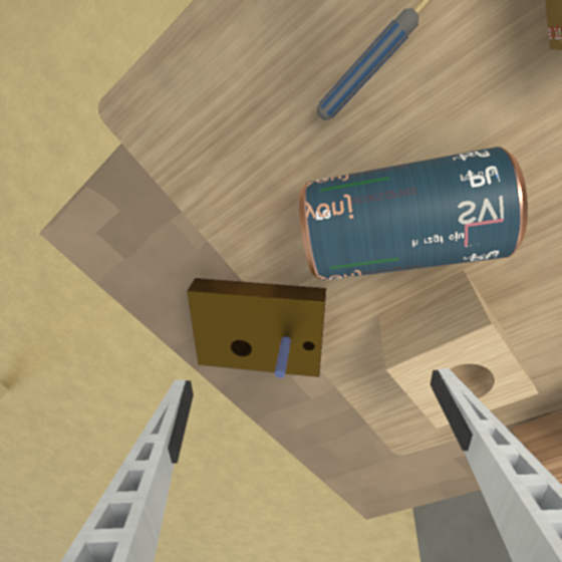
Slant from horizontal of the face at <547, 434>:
90 deg
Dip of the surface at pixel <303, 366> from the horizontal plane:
0 deg
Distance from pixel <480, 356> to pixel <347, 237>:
122 millimeters
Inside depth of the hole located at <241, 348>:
18 millimeters
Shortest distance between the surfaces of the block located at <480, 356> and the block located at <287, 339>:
45 millimeters
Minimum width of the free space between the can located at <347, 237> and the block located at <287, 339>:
34 millimeters
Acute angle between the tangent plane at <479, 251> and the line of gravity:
63 deg
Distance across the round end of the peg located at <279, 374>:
8 millimeters
